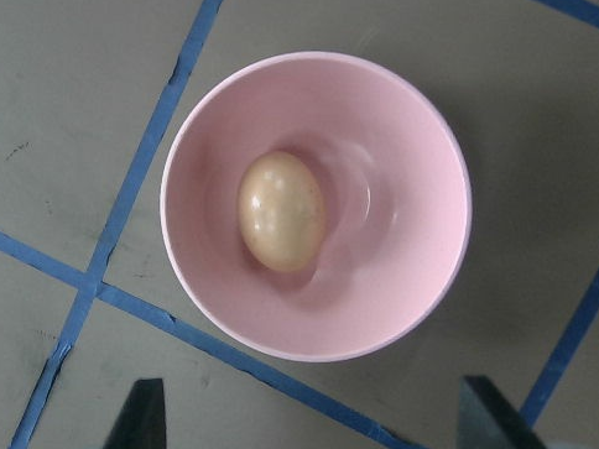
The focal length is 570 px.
| the pink bowl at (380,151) lateral position vs fingertips | Right: 0.04 metres. |
| the pink bowl z distance from camera | 0.28 metres. |
| the egg fingertip range | 0.12 metres. |
| up-down alignment to the pink bowl, tool frame | Up: 0.07 metres. |
